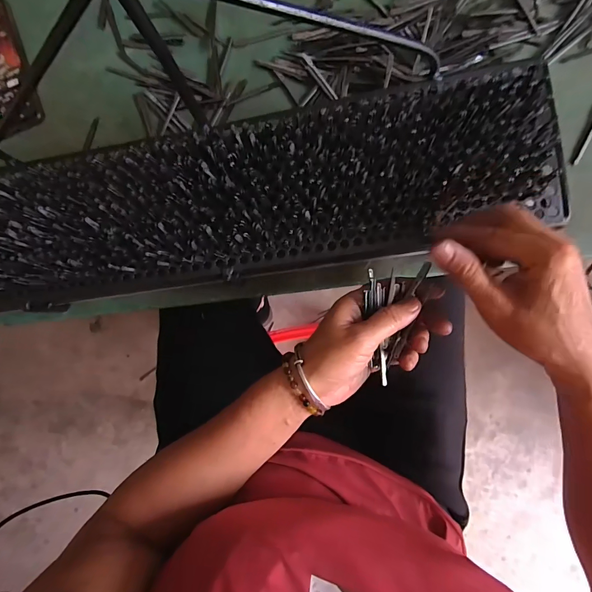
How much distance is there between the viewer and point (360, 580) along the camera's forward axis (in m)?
0.21

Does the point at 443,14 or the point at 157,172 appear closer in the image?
the point at 157,172

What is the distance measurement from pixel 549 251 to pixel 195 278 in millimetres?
278

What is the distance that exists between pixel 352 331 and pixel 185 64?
0.38 m

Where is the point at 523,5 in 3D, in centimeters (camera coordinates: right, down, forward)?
(23.0, -29.4, 38.1)

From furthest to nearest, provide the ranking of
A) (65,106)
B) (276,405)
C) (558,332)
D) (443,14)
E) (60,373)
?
(60,373) → (65,106) → (443,14) → (276,405) → (558,332)

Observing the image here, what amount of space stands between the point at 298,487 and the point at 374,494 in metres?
0.07

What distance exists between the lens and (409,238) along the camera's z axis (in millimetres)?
320

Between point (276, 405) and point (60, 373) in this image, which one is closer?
point (276, 405)

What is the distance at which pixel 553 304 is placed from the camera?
0.747 feet

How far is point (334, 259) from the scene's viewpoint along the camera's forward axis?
0.33 meters

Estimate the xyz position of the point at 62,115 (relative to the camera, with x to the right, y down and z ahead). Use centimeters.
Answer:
(-28.8, -22.0, 42.3)

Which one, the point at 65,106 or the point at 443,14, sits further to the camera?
the point at 65,106

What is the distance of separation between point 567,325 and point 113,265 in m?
0.36

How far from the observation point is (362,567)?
0.708 feet

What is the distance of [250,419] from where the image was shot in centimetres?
27.7

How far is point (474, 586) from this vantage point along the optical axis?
22.1cm

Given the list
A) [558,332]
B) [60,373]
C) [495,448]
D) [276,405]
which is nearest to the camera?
[558,332]

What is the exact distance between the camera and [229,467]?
0.920 feet

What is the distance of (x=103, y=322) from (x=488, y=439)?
115.3 cm

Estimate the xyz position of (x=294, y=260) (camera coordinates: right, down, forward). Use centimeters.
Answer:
(-0.3, -3.1, 32.3)

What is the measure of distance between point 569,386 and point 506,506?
946 millimetres

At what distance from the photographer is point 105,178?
32.1 cm
